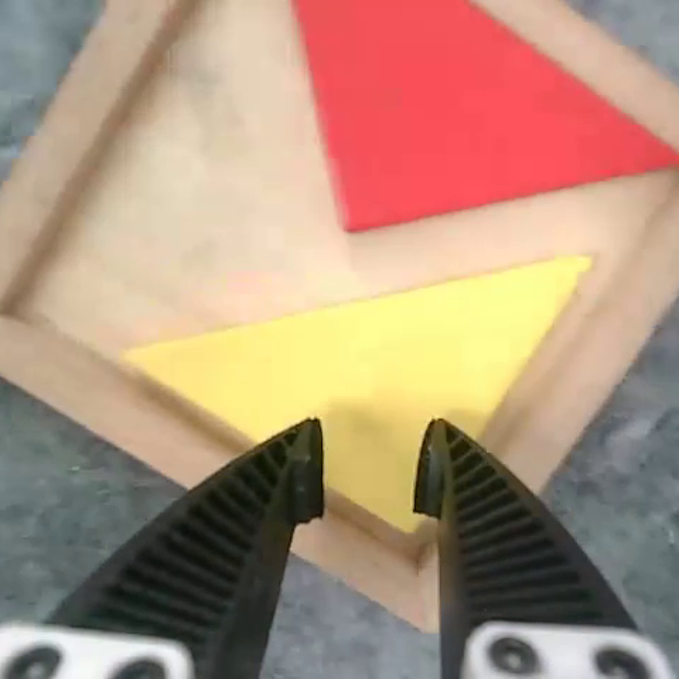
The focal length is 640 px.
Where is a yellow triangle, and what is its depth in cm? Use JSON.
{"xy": [379, 354], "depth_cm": 13.6}
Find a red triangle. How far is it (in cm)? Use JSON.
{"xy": [466, 113], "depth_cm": 12.9}
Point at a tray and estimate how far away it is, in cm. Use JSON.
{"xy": [26, 354], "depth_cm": 13.5}
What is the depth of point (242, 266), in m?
0.136
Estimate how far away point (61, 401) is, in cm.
13.5
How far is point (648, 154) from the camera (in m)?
0.129
